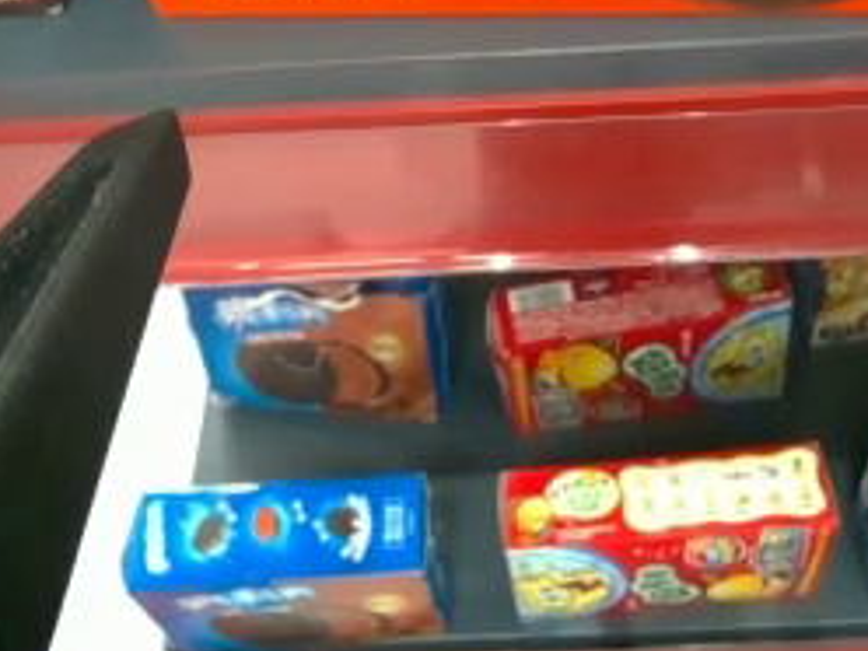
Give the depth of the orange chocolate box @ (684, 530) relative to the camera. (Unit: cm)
47.6 cm
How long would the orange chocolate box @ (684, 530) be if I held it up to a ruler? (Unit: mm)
139 mm
